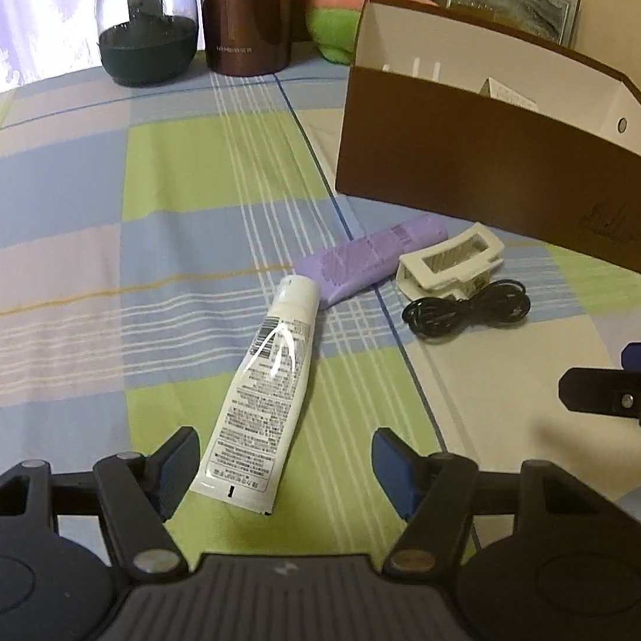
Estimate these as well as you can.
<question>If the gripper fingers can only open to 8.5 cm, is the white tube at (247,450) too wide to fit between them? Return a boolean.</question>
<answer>False</answer>
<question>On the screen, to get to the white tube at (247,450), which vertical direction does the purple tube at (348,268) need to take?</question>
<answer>down</answer>
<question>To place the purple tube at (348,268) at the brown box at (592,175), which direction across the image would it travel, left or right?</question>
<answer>right</answer>
